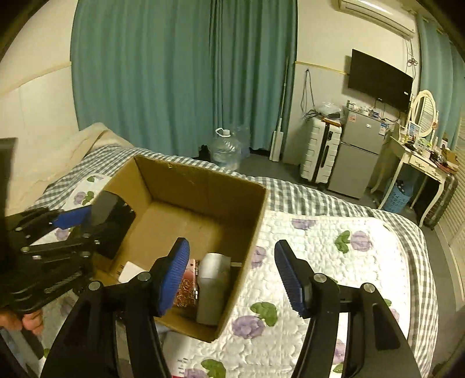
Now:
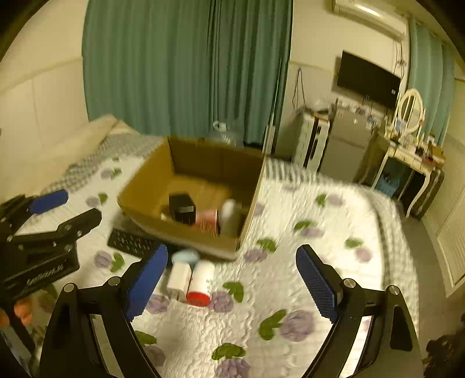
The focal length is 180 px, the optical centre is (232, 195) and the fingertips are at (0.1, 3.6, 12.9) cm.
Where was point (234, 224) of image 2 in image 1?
[219, 292]
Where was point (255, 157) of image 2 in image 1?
[252, 185]
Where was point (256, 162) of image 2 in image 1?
[255, 191]
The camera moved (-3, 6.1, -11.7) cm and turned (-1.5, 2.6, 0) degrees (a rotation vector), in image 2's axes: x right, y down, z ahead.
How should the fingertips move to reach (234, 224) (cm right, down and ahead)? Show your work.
Same point in image 1: (219, 292)
Lens distortion: too large to triangulate
Estimated depth ≈ 33.3 cm
Right of the camera = (x − centre x) × depth / focal length = (234 − 232) × 33.3 / 180 = 0.4 cm
Down from the camera = (y − centre y) × depth / focal length = (224 − 195) × 33.3 / 180 = 5.4 cm
From the fingertips = (right, down, depth) − fingertips = (0.4, 5.4, 33.3) − (0.1, 3.6, 12.9) = (0.3, 1.8, 20.4) cm
Would closing now pinch that exact spot? no
